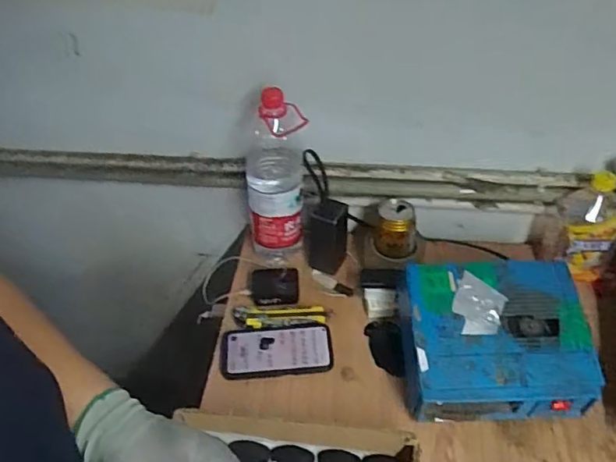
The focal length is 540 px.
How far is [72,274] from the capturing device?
1149 mm

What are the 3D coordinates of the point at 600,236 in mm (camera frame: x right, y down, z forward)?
(450, 9, 839)

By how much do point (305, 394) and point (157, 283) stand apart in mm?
525

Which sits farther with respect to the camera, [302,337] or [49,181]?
[49,181]

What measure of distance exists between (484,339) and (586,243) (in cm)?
27.5

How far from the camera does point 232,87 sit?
87.6cm

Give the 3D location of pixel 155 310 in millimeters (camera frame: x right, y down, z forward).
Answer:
(-349, 183, 1247)

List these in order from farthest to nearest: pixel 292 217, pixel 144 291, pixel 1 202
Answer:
pixel 144 291 > pixel 1 202 > pixel 292 217

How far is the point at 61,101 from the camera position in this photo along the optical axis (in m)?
0.873

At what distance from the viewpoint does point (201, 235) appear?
42.29 inches

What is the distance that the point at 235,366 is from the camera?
2.638 feet

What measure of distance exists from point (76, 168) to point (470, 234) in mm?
723

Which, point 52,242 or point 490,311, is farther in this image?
point 52,242

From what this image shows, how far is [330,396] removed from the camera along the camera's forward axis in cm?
78.9

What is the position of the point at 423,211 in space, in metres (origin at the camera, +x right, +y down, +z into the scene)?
(0.206, -0.034, 0.969)

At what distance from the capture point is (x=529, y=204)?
919mm

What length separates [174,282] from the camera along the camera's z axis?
1.191 meters

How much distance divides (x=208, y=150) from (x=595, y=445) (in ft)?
2.362

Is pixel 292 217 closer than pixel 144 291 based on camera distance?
Yes

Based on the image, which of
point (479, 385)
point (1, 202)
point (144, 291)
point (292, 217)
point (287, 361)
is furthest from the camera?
point (144, 291)

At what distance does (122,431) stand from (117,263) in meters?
0.773

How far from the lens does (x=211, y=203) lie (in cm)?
98.9

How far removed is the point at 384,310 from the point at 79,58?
60.5 centimetres
